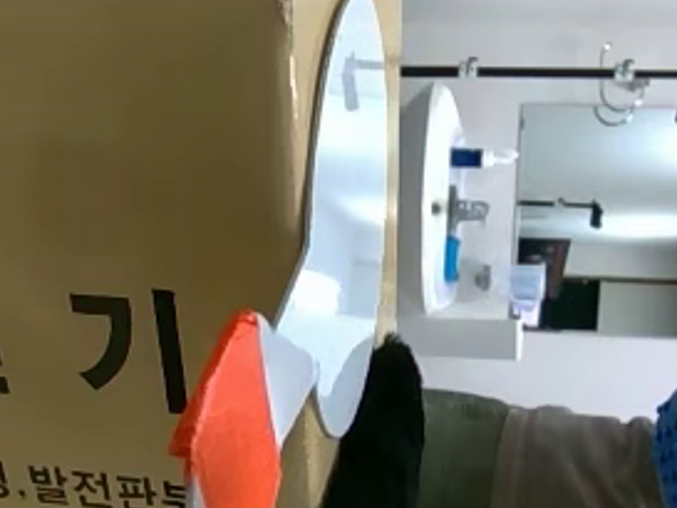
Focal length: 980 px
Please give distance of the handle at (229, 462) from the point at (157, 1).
roughly 5.4 centimetres

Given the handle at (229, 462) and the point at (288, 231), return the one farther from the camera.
the point at (288, 231)

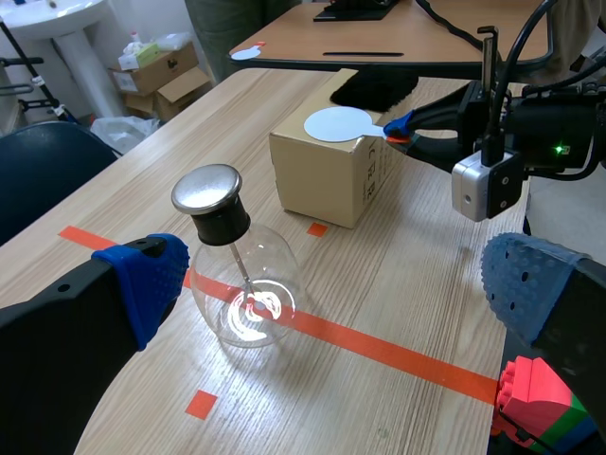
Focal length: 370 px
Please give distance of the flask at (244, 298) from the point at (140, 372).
roughly 12.8 centimetres

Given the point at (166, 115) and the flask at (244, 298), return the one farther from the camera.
the point at (166, 115)

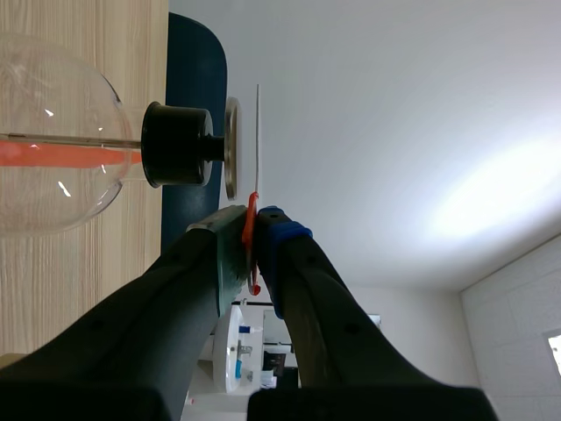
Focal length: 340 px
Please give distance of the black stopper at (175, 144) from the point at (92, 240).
roughly 23.7 centimetres

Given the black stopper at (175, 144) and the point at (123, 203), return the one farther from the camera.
the point at (123, 203)

